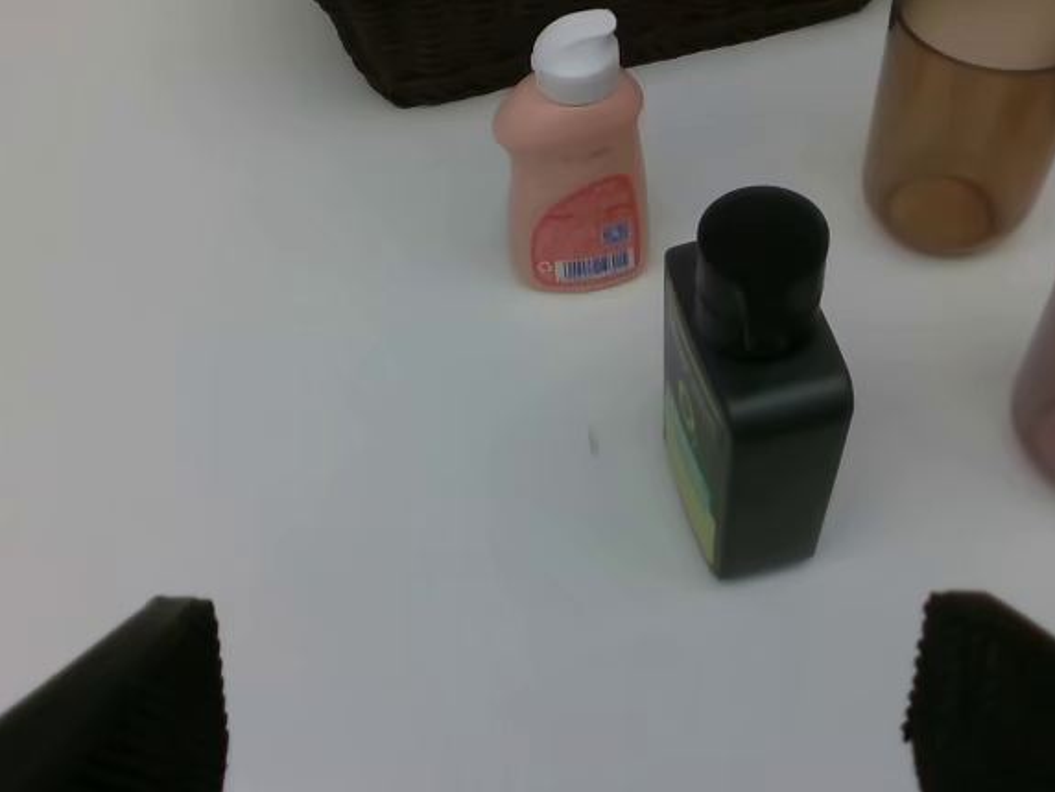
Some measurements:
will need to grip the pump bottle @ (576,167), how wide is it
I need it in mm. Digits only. 48
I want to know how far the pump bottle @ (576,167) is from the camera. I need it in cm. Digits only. 39.8
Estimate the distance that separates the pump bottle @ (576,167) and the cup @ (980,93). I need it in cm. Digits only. 13.4
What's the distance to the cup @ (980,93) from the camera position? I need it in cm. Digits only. 36.5
